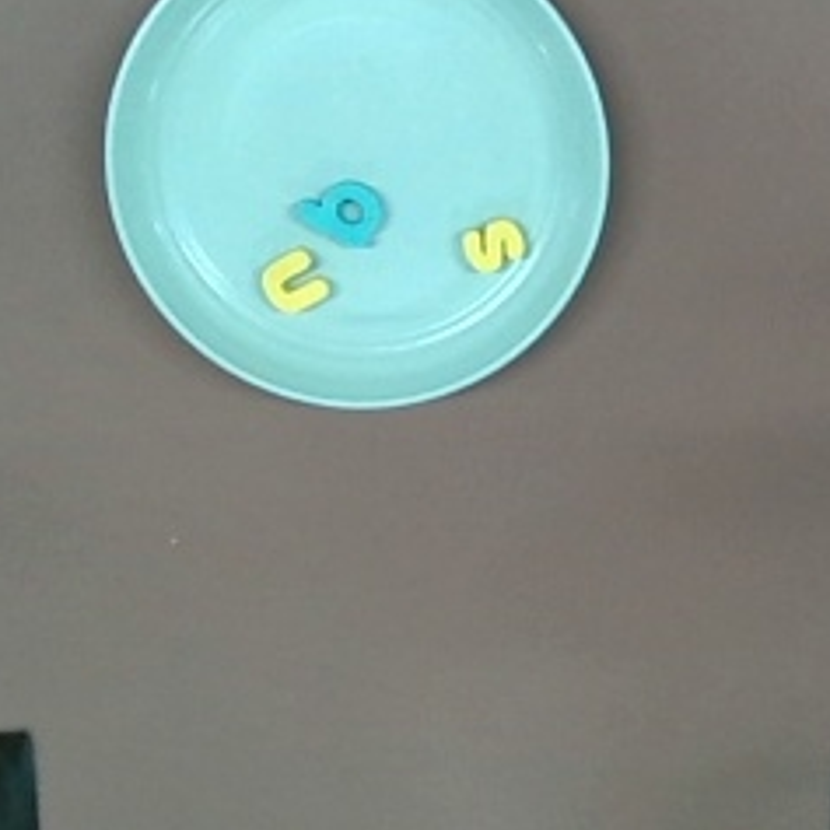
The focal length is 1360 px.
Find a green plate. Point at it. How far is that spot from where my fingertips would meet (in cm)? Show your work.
Where the fingertips would meet: at (448, 772), depth ≈ 16.4 cm
Green plate: at (351, 29), depth ≈ 54.2 cm
Forward = object depth - fingertip depth = 54.2 - 16.4 = 37.8 cm
Right of the fingertips ≈ -6.3 cm
Down from the fingertips ≈ -15.9 cm
Straight-line distance = √(forward² + right² + down²) = √(37.8² + (-6.3)² + (-15.9)²) = 41.5 cm
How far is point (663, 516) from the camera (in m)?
0.604
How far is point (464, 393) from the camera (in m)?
0.587
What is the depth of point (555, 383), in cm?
58.7
